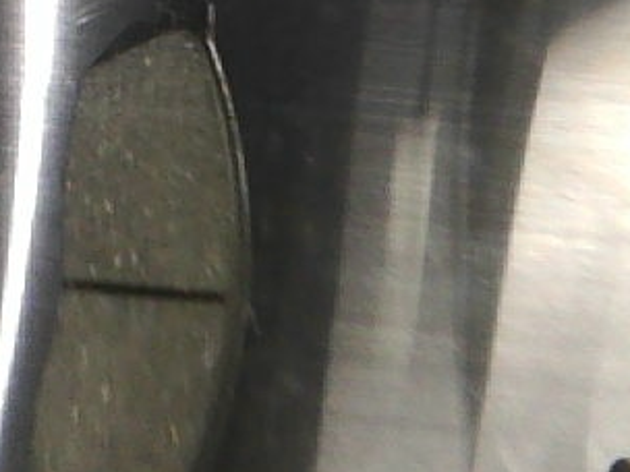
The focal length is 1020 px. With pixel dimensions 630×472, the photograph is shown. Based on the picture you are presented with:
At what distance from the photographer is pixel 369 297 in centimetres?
20.6

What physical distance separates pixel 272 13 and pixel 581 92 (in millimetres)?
63

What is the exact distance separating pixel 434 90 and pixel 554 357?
0.191 ft

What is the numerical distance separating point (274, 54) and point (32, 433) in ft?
0.301

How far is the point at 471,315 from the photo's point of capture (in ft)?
0.675

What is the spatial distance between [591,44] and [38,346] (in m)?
0.126

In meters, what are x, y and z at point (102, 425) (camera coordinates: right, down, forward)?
(-0.041, 0.036, 0.193)

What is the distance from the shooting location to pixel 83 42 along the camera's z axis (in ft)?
0.687

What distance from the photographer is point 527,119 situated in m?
0.208

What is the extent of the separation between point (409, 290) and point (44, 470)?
0.272 ft

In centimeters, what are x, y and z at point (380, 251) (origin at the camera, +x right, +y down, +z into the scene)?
(1.3, 0.3, 20.6)

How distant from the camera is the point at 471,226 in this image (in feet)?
0.678

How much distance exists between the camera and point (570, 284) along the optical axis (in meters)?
0.206

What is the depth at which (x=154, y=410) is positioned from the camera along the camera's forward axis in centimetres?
19.2

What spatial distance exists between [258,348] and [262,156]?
1.53 inches

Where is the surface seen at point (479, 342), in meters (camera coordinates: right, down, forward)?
(0.033, 0.021, 0.205)

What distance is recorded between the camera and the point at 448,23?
0.209 metres

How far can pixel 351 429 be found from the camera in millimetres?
205
